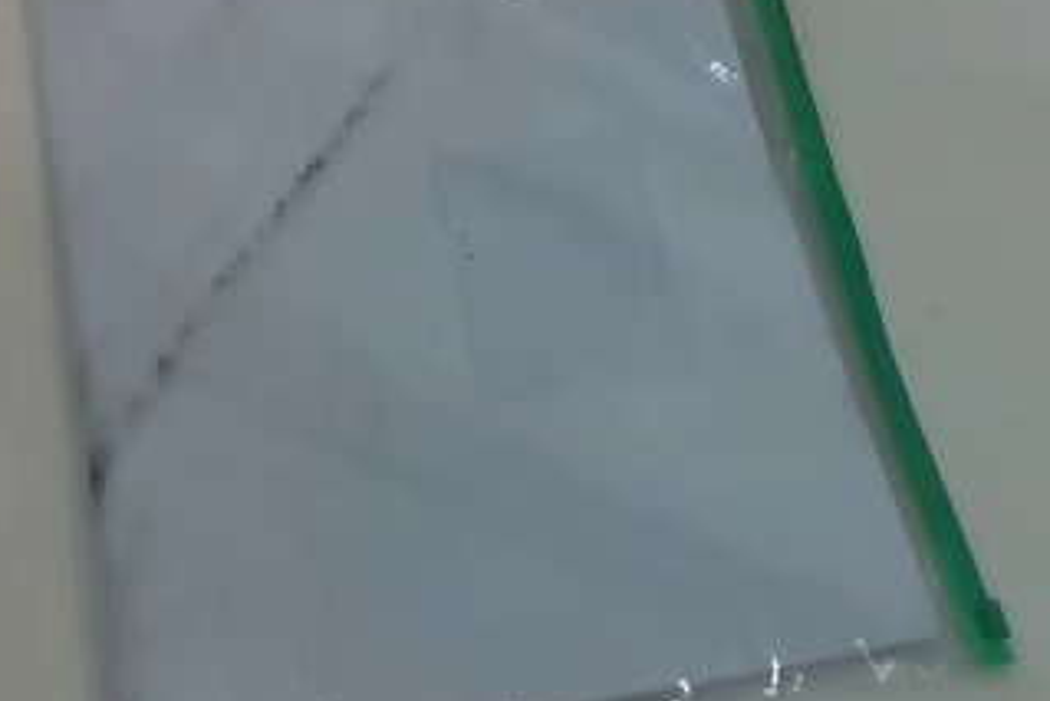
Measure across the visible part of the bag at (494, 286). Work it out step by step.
Physical size ≈ 23.8 cm
Endpoints: (68, 355), (855, 229)
Apparent size = √((855 - 68)² + (355 - 229)²) = 797 px
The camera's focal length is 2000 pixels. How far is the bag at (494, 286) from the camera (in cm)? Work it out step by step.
Depth = focal length × physical size / apparent size = 2000 × 23.8 / 797 = 59.7 cm
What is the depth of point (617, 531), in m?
0.557
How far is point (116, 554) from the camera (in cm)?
54.3
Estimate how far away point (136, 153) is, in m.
0.620
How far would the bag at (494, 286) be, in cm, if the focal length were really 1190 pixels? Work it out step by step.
Depth = focal length × physical size / apparent size = 1190 × 23.8 / 797 = 35.5 cm
